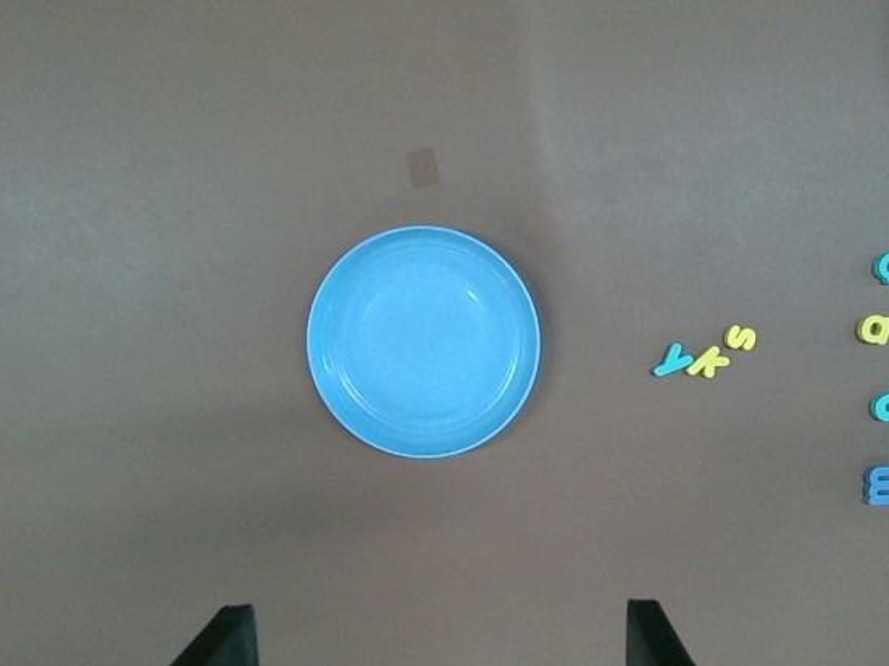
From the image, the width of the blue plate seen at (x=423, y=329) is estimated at 19.6 cm.
